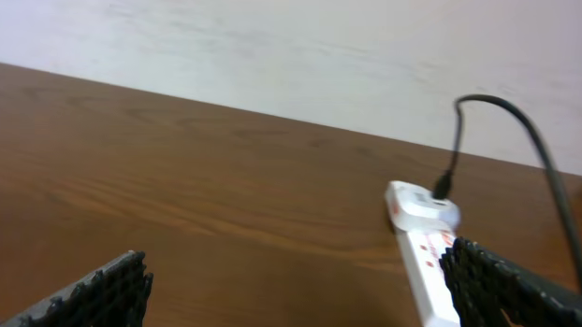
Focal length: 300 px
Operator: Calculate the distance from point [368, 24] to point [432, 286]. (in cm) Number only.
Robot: 43
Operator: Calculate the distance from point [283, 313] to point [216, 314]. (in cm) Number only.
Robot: 6
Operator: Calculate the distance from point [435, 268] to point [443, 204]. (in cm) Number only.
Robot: 7
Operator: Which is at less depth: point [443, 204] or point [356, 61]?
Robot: point [443, 204]
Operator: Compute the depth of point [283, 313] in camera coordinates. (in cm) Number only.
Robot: 26
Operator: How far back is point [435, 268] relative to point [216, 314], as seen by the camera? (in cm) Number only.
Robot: 5
